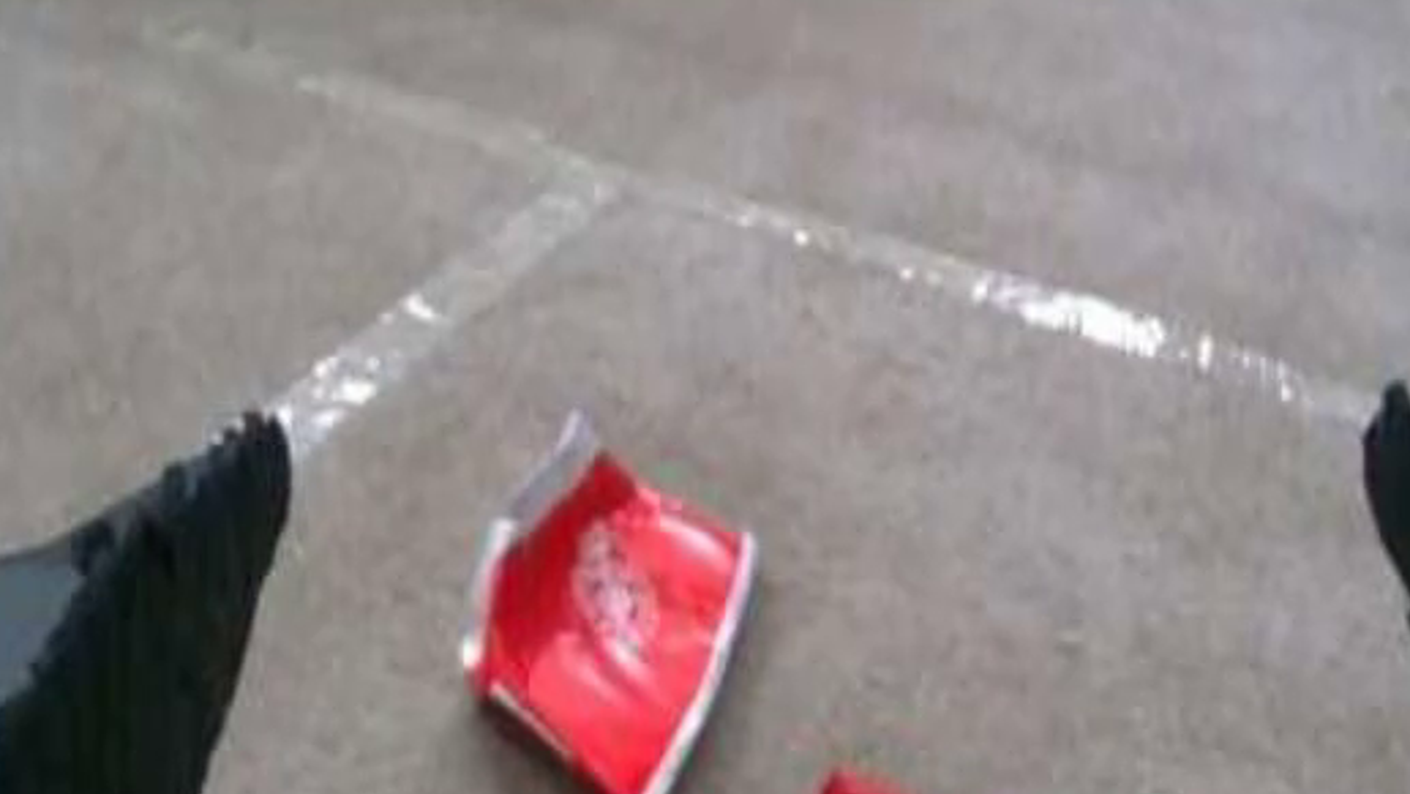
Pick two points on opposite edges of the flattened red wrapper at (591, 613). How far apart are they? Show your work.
True size ≈ 10.1 cm
Opposite edges: (490, 540), (716, 702)
Apparent size = √((716 - 490)² + (702 - 540)²) = 278 px
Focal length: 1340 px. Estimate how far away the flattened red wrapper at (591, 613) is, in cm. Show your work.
Distance from the camera = focal length · true size / apparent size = 1340 · 10.1 / 278 = 48.7 cm
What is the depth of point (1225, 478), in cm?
71.3
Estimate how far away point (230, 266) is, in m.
0.790
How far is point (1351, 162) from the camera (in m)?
1.097
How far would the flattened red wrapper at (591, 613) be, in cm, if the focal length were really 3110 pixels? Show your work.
Distance from the camera = focal length · true size / apparent size = 3110 · 10.1 / 278 = 113.0 cm
